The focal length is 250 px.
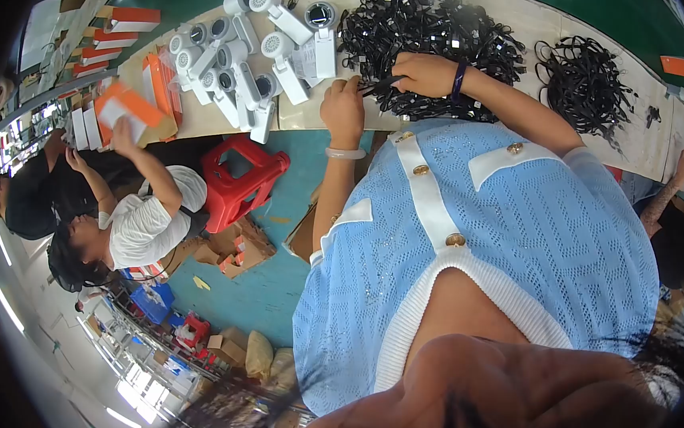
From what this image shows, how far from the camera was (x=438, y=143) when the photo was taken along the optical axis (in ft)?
0.779

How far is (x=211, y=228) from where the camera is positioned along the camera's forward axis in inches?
42.24

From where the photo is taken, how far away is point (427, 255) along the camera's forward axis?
0.200m

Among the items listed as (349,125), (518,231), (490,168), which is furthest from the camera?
(349,125)

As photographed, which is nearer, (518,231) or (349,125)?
(518,231)

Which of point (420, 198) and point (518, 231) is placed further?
point (420, 198)

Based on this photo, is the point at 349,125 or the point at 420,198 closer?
the point at 420,198

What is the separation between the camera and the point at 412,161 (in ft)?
0.831

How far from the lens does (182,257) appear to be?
1.692m

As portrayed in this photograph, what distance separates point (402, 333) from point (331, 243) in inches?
5.43

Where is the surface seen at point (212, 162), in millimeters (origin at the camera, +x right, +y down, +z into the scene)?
(-622, -237, 1046)

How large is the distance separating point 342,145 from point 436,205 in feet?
0.819

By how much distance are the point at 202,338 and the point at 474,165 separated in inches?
143.78

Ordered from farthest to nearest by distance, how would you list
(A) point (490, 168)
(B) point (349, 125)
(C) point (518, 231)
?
(B) point (349, 125), (A) point (490, 168), (C) point (518, 231)

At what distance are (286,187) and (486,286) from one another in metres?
1.455

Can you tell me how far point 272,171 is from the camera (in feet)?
4.283

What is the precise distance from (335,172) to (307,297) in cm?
22.1

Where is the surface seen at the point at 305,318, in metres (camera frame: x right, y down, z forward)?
(-0.042, 0.118, 0.259)

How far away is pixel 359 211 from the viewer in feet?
0.861

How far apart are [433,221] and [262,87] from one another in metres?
0.433

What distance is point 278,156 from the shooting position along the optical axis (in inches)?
53.11

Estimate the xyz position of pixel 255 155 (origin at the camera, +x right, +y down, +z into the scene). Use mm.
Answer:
(-471, -310, 1253)

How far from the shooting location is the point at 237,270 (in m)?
1.741
